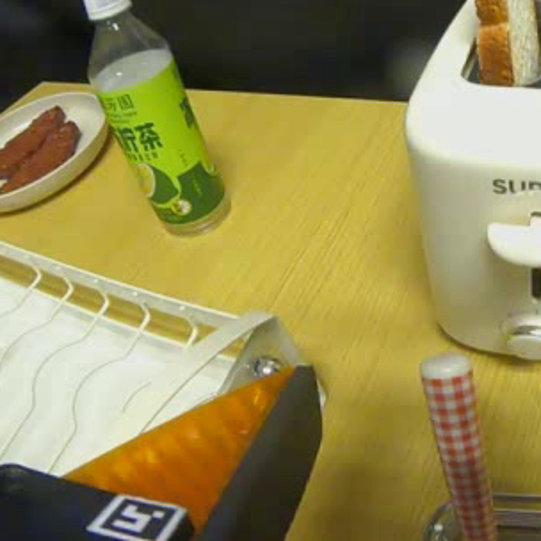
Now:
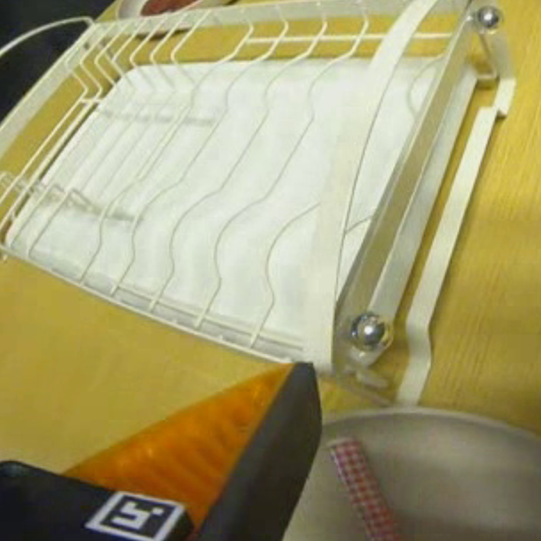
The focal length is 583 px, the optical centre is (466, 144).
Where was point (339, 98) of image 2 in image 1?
[128, 375]
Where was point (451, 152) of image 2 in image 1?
hidden
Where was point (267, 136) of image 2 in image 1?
[56, 405]
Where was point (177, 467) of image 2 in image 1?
on the gripper
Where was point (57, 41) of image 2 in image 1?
out of view
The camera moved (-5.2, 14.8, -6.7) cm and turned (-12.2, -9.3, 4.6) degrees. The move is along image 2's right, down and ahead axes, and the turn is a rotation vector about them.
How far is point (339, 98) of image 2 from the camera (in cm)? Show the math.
Same point in image 1: (128, 375)
Lens distortion: too large to triangulate
Depth by eye ~ 40.5 cm
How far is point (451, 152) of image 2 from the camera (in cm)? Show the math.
Same point in image 1: hidden, so can't triangulate
Depth by eye ~ 34.3 cm
